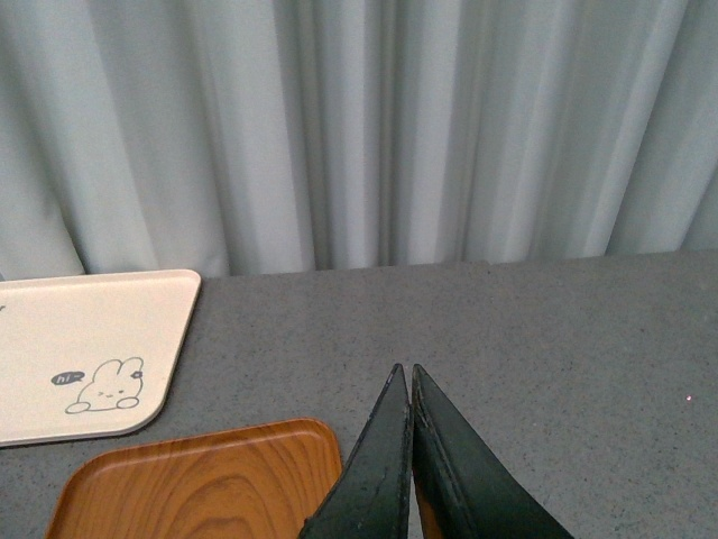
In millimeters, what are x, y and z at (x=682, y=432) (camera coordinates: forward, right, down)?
(404, 295, 144)

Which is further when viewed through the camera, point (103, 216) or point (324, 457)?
point (103, 216)

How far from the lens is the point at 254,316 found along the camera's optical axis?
56.2 centimetres

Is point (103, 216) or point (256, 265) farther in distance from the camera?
point (256, 265)

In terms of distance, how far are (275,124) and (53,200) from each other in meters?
0.300

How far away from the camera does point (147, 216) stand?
1.864ft

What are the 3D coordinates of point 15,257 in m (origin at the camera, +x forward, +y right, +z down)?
(0.576, -0.449, -0.022)

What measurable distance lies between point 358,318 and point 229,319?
0.160m

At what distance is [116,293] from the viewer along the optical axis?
59.9 centimetres

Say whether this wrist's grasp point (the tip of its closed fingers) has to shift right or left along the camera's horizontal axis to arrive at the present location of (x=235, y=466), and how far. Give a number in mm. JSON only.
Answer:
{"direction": "left", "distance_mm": 114}

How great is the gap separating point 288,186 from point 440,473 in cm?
53.6

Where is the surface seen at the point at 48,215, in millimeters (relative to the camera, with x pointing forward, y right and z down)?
(560, -393, -75)

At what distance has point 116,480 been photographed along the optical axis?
368mm

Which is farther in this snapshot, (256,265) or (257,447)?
(256,265)

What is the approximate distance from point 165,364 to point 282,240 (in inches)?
8.87

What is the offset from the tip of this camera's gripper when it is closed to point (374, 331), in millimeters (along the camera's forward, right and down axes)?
(432, 9, 45)

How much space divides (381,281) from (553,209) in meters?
0.280

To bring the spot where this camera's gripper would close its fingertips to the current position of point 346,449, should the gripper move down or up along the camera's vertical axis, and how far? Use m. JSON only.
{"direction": "down", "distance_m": 0.132}

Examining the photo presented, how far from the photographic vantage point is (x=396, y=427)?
0.256 feet

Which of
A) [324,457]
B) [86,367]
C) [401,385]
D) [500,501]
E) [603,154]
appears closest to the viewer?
[500,501]

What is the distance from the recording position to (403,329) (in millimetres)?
534

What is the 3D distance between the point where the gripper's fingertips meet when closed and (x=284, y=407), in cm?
36.0

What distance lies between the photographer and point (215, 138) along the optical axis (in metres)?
0.553

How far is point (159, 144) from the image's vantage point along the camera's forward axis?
52.4 centimetres

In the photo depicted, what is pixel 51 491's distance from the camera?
14.33 inches

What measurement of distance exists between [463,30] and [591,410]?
0.432 meters

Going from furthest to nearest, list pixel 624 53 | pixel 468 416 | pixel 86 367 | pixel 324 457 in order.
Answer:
pixel 624 53 > pixel 86 367 > pixel 468 416 > pixel 324 457
